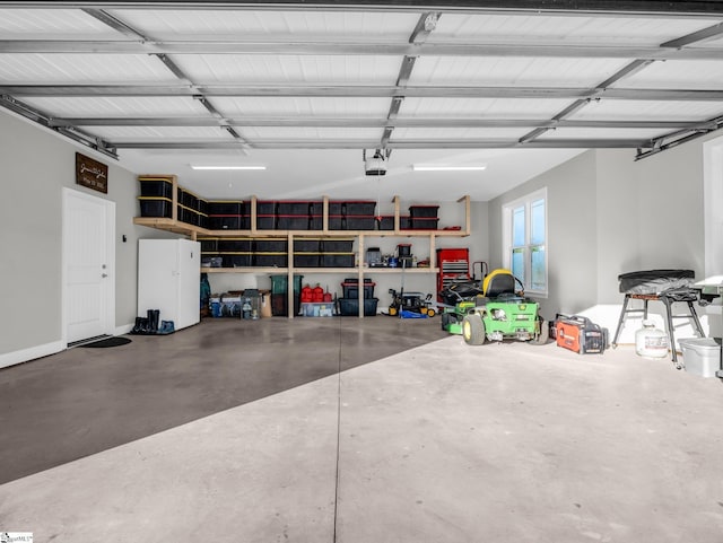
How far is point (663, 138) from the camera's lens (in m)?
4.68

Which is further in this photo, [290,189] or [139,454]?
[290,189]

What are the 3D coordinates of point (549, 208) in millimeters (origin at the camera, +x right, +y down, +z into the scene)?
(3237, -1089, 6344)

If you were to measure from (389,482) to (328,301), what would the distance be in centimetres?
696

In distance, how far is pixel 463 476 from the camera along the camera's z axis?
187 centimetres

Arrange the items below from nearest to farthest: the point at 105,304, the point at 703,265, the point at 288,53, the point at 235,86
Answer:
the point at 288,53
the point at 235,86
the point at 703,265
the point at 105,304

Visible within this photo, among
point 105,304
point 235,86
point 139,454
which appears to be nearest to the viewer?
point 139,454

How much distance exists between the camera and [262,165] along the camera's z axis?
5.95m

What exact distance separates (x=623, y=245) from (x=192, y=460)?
5695 millimetres

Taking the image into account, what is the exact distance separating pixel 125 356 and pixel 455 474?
14.5ft

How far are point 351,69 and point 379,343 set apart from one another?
3.58 metres

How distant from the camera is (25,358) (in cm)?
428

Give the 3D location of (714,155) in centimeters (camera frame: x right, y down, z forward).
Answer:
(411, -135, 429)

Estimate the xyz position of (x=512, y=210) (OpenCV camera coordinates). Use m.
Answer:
(3.31, -1.34, 8.09)

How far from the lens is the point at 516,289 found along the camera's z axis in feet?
25.2

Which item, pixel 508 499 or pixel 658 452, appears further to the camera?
pixel 658 452

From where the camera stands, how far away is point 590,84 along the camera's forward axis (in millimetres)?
3439

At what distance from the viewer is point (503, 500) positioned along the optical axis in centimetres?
168

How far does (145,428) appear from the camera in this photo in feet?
8.15

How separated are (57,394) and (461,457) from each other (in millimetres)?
3387

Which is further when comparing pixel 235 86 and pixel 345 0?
pixel 235 86

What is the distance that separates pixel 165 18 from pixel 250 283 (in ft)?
23.3

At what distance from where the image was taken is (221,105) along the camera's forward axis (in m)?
3.82
